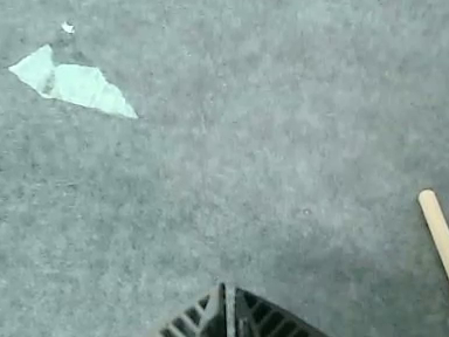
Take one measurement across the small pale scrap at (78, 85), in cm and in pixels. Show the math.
True size: about 4.0 cm
Endpoints: (22, 59), (136, 113)
Size in pixels = sqrt((136 - 22)^2 + (113 - 59)^2) = 126 px
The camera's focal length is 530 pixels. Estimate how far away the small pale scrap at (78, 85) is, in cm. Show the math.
Distance = focal length * true size / size in pixels = 530 * 4.0 / 126 = 16.8 cm
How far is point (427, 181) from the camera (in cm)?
16.4
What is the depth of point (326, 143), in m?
0.165
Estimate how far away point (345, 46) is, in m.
0.171
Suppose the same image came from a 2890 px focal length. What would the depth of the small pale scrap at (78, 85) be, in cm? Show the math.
Distance = focal length * true size / size in pixels = 2890 * 4.0 / 126 = 91.7 cm
